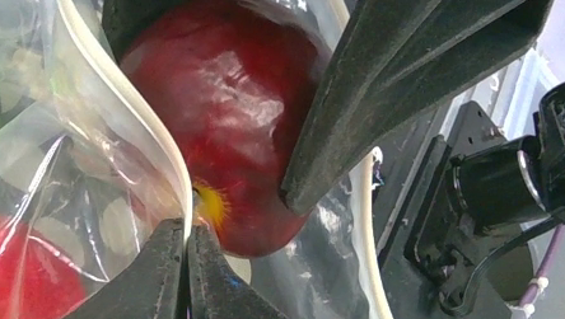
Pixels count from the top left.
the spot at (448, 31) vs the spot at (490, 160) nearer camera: the spot at (448, 31)
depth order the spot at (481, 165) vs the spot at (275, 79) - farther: the spot at (481, 165)
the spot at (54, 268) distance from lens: 16.6 cm
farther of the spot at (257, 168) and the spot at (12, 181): the spot at (12, 181)
